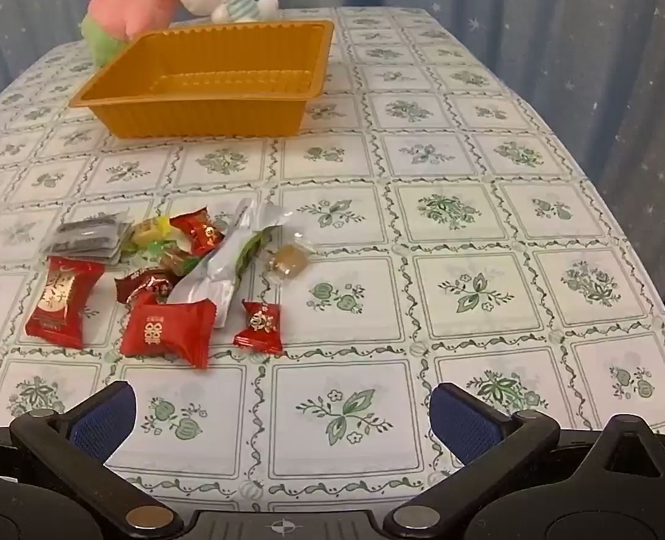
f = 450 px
i need the depth for the point at (375,98)
I need it in centimeters.
Answer:
50.9 cm
How far from the camera would you say the point at (398,253) is in centimeters?
Answer:
33.9 cm
Looking at this photo, what's the depth of the point at (309,501) in centimeters?
Answer:
21.7 cm
